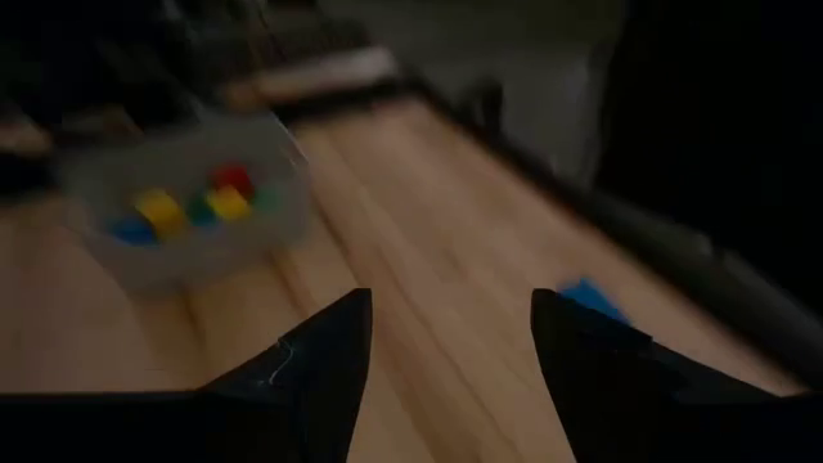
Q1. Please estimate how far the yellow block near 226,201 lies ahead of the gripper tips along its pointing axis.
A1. Something like 30.3 cm.

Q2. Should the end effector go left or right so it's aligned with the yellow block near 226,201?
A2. Left, no doubt.

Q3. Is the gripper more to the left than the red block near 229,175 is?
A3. Nope.

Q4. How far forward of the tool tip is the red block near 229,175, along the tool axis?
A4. About 34.3 cm.

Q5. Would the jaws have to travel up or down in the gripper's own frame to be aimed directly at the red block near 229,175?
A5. It's down in the gripper's frame.

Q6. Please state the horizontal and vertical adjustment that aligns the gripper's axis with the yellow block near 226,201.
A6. It's 19.8 cm left and 6.0 cm down.

